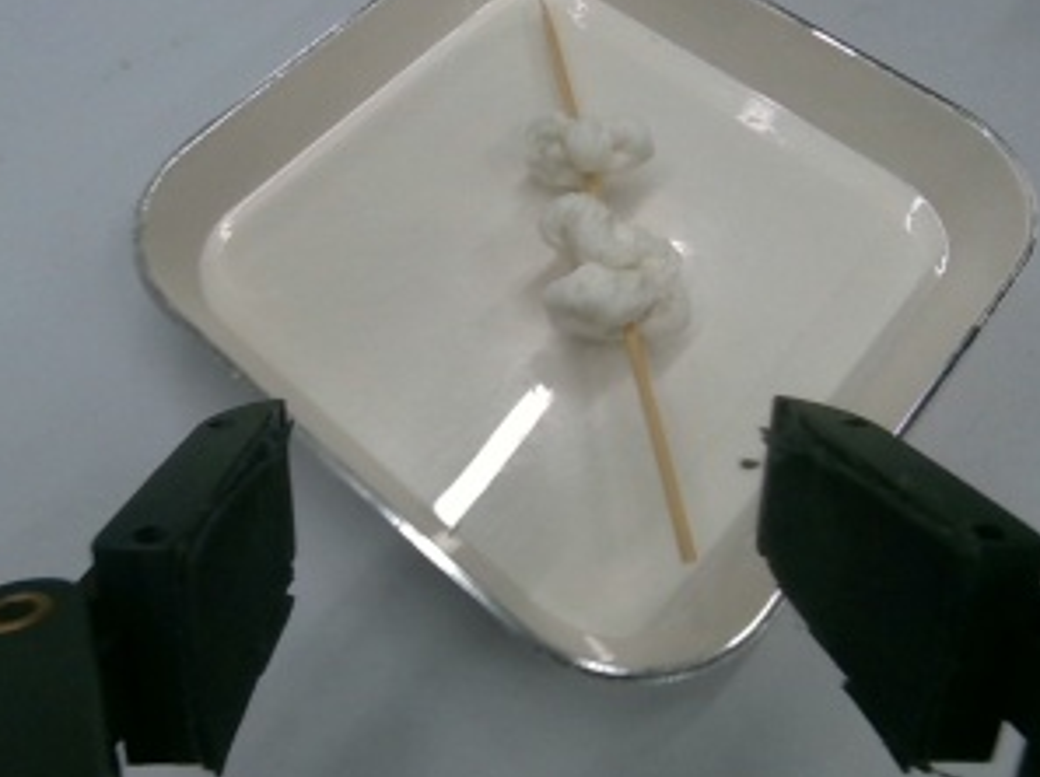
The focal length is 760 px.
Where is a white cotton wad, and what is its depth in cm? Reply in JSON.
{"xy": [579, 148], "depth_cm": 17.3}
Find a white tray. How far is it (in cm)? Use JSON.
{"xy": [348, 257], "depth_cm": 17.4}
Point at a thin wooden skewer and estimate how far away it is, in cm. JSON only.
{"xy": [635, 348], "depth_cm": 16.1}
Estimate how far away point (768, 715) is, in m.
0.14
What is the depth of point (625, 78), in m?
0.19
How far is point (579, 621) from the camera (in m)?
0.14
